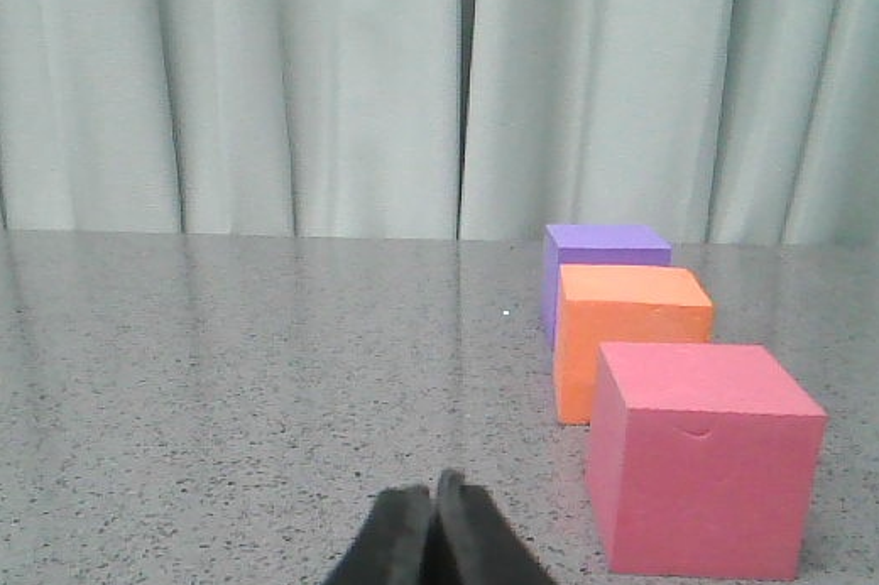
(1) Pulling the pink-red block seen at (705, 430) toward the side edge of the photo it's closest to: left or right? Format: JSON
Solution: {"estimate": "right"}
(2) Suppose the image is rotated 180 degrees. Which of the pink-red block seen at (705, 430) or the purple block seen at (626, 244) would end up nearer the bottom edge? Format: JSON
Solution: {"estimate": "the purple block"}
(3) If I poke the purple block seen at (626, 244) on its left side, will it slide toward the centre of the photo? Format: JSON
Solution: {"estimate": "no"}
(4) In pixel coordinates with the origin at the top-left and y increasing downward, which has the larger y value: the pink-red block seen at (705, 430) or the purple block seen at (626, 244)? Format: JSON
Solution: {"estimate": "the pink-red block"}
(5) Which way should a virtual pan shift the view, right or left, so that the purple block seen at (626, 244) drifts toward the edge? Format: JSON
Solution: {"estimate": "left"}
